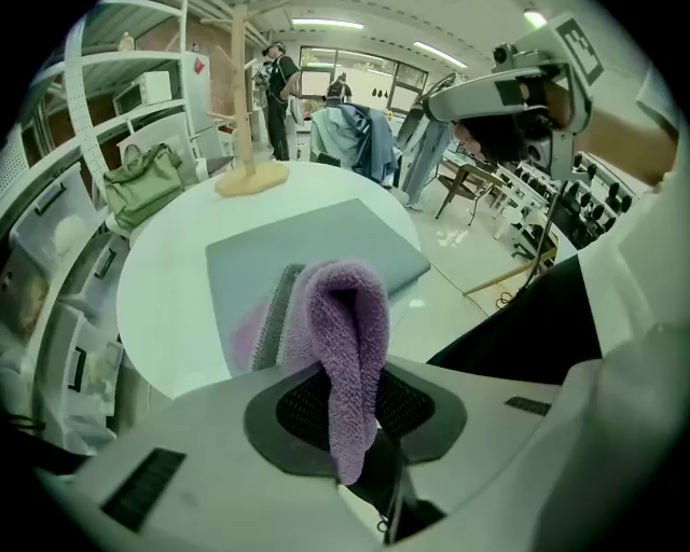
Depth-wise, the purple cloth at <347, 323> or the spot at pixel <487, 228>: which comes first?
Answer:
purple cloth at <347, 323>
What's the z-distance of the spot at pixel <284, 141> from the camera, in mm? Just the number.
Answer:
1810
I'm wondering how far the spot at pixel <236, 309> is from the purple cloth at <347, 323>. Use mm. Just the number.
Answer:
104
Camera-to-spot at pixel <236, 309> range, in mm? Just the number.
Answer:
123
Which one is more in the foreground, the spot at pixel <389, 389> or the spot at pixel <412, 253>?
Answer:
spot at pixel <389, 389>
From the camera's point of view, is the spot at pixel <289, 219> or the spot at pixel <445, 246> farther away?
Answer:
spot at pixel <445, 246>
